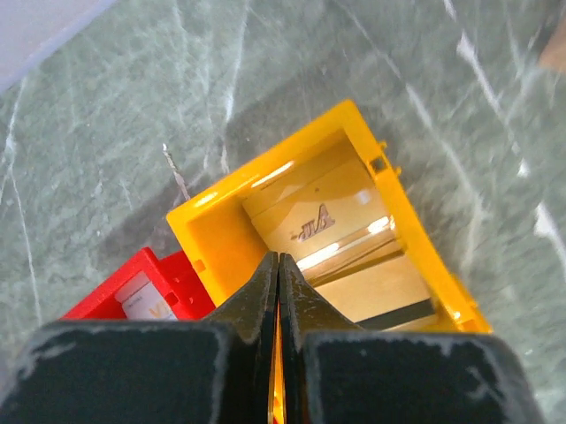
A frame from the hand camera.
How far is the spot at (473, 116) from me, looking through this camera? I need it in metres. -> 0.219 m.
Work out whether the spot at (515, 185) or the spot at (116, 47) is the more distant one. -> The spot at (116, 47).
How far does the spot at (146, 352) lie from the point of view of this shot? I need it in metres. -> 0.037 m.
